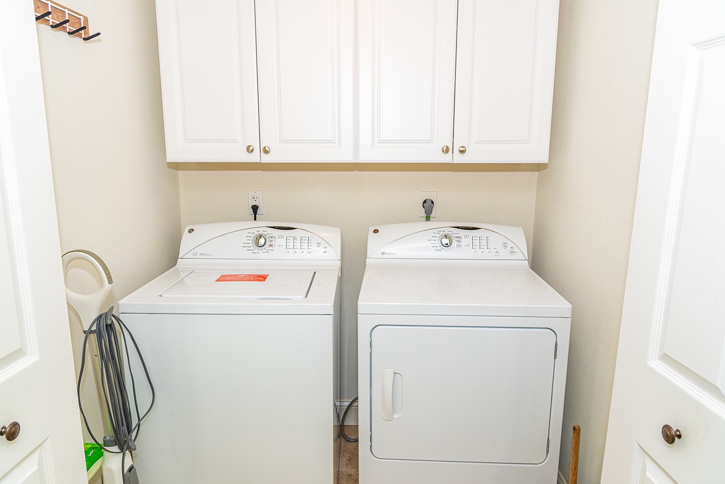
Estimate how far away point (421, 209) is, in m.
2.07
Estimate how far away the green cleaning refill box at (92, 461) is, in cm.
126.6
